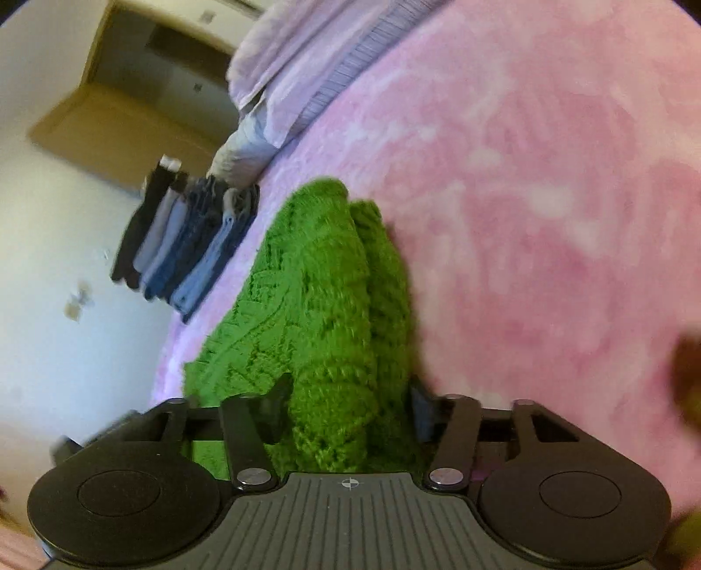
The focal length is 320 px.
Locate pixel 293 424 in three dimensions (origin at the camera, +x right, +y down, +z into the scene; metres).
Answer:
(-0.015, 0.045, 0.104)

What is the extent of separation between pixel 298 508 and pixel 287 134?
73.6 cm

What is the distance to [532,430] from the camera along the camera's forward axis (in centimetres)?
6.3

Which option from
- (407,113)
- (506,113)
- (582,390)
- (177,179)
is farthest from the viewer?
(177,179)

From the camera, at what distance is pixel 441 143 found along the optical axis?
0.185 m

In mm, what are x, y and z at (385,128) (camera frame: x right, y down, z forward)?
(47, -154, 266)

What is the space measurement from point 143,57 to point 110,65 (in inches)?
12.21

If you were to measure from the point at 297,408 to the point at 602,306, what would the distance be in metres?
0.109

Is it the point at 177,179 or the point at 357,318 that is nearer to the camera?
the point at 357,318

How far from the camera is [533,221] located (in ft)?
0.362

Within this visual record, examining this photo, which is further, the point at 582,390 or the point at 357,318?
the point at 357,318

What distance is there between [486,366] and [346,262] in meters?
0.071

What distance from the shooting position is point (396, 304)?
0.454 ft

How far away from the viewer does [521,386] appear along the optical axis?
0.296 ft

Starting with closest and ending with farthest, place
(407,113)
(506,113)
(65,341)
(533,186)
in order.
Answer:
(533,186) < (506,113) < (407,113) < (65,341)

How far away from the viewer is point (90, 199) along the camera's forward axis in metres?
1.418

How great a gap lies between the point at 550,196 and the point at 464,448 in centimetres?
10.6

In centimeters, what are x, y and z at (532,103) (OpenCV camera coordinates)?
(10.9, -10.6, 12.9)

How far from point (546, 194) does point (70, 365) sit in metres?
1.873

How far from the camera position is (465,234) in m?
0.140

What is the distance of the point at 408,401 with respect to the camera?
0.371ft

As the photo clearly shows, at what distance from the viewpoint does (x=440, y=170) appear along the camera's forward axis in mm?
174

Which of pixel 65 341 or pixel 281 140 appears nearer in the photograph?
pixel 281 140
